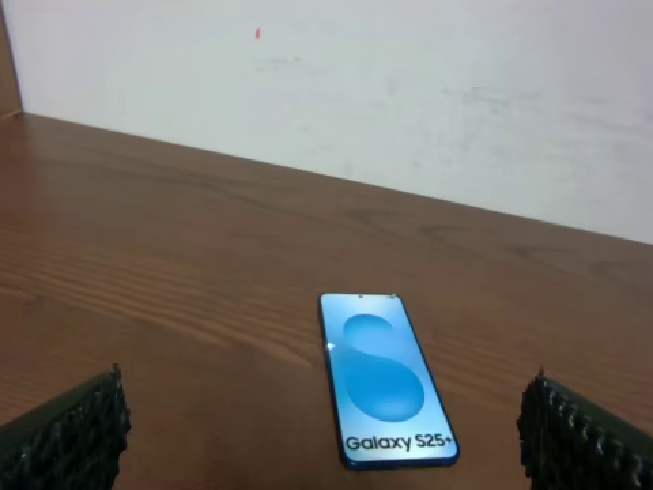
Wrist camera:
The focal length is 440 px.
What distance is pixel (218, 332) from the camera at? 333 mm.
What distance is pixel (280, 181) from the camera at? 580 mm.
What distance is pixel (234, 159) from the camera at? 618 mm.
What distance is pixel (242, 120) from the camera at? 600 mm.
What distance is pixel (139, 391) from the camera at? 280 mm.
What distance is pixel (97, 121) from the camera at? 637 mm.
